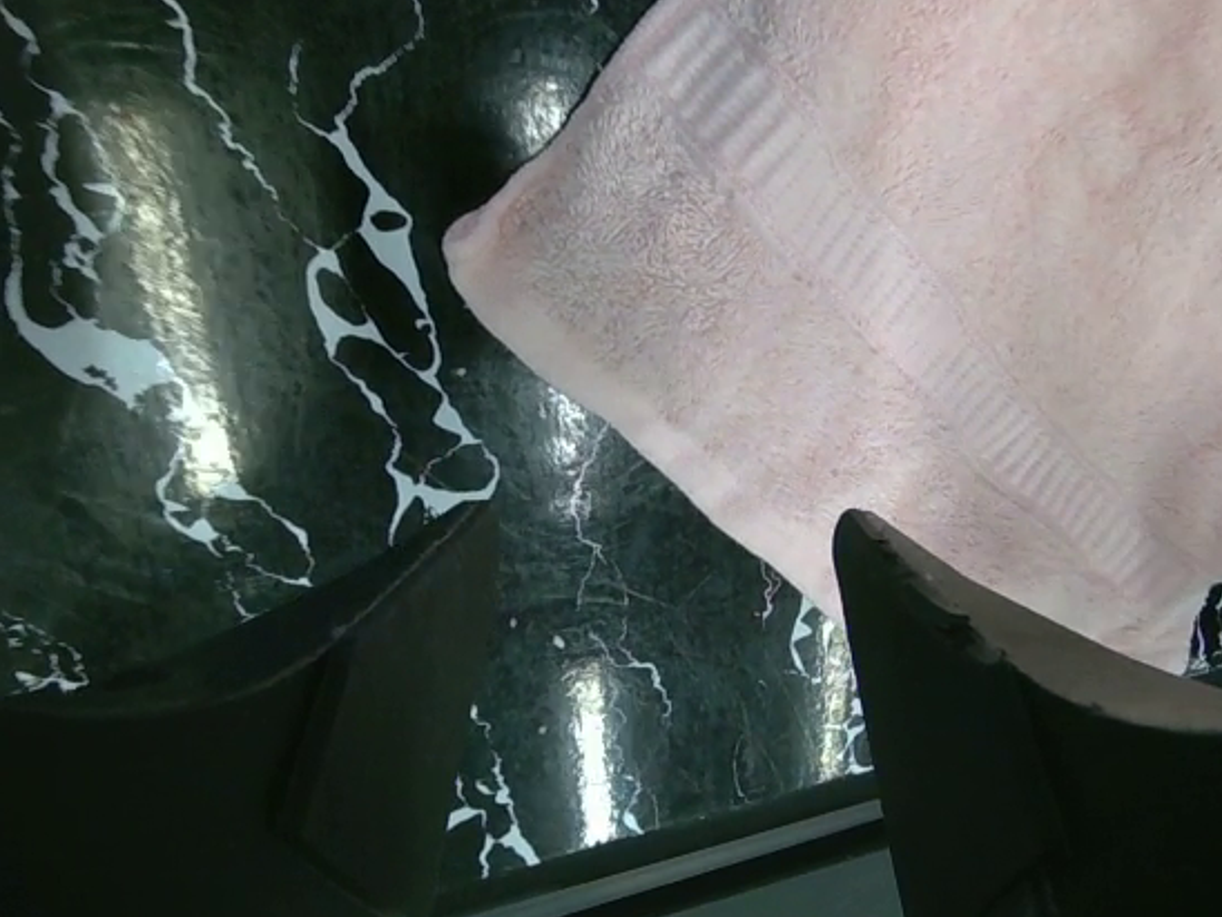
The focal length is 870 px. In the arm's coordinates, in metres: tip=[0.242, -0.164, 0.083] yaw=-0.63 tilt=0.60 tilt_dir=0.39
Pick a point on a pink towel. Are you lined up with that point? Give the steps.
Pink towel: at (964, 219)
Going straight down, the gripper lands at: (572, 401)
Offset right in the image ≈ 0.100 m
Offset up in the image ≈ 0.042 m
Image right, in the arm's axes = (cos(yaw), sin(yaw)) = (cos(-0.63), sin(-0.63)) = (0.808, -0.589)
Image up, in the arm's axes = (-sin(yaw), cos(yaw)) = (0.589, 0.808)
Move = offset right · image right + offset up · image up = 0.100 · (0.808, -0.589) + 0.042 · (0.589, 0.808) = (0.106, -0.025) m
Goal = tip + move = (0.242, -0.164) + (0.106, -0.025) = (0.348, -0.189) m
Length of the move = √(0.106² + (-0.025)²) = 0.109 m
Lined up (within 0.02 m)? 0.109 ≥ 0.02, so no
